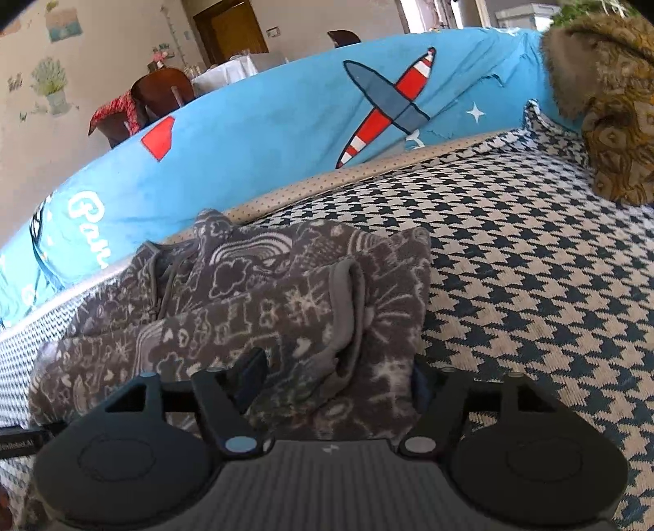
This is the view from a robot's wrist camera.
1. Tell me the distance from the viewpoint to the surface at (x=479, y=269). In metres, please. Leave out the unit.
0.184
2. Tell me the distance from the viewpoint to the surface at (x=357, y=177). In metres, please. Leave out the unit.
0.330
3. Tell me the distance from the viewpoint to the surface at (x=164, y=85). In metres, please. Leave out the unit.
1.022
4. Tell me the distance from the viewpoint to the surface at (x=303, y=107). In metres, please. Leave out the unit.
0.321
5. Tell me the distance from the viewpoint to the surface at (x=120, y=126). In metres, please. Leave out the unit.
1.204
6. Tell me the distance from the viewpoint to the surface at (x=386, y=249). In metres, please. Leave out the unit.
0.186
